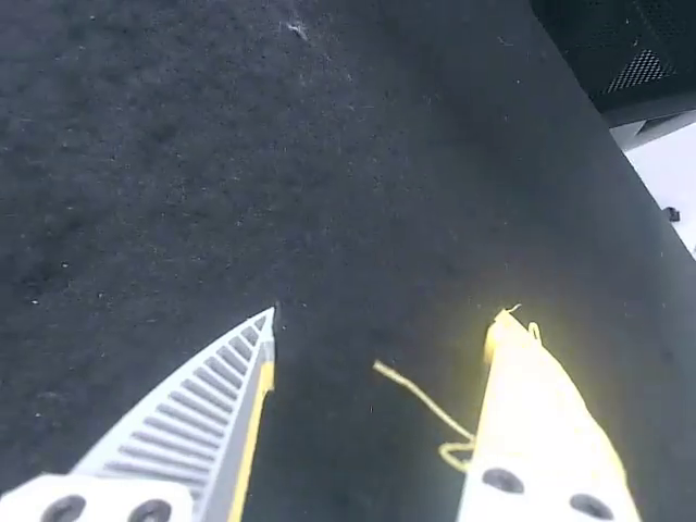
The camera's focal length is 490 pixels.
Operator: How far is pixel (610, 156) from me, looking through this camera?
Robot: 13.6 inches
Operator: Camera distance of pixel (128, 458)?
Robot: 3.3 inches
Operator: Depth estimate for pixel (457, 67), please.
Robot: 11.5 inches
